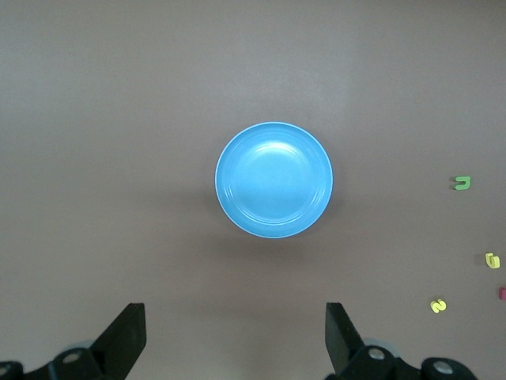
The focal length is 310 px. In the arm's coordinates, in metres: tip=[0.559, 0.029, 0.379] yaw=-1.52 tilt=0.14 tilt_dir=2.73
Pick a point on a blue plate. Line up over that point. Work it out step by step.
Blue plate: pixel (274, 179)
Going straight down, the gripper lands at: (263, 182)
Offset right in the picture: about 0.020 m
Offset up in the picture: about 0.006 m
Picture right, in the arm's axes = (cos(yaw), sin(yaw)) = (cos(-1.52), sin(-1.52)) = (0.051, -0.999)
Picture up, in the arm's axes = (-sin(yaw), cos(yaw)) = (0.999, 0.051)
Move = offset right * picture right + offset up * picture up = 0.020 * (0.051, -0.999) + 0.006 * (0.999, 0.051) = (0.007, -0.020) m
Goal = tip + move = (0.559, 0.029) + (0.007, -0.020) = (0.566, 0.009) m
Length of the move = sqrt(0.007^2 + (-0.020)^2) = 0.021 m
Lined up to begin with (within 0.02 m)? 0.021 >= 0.02, so no
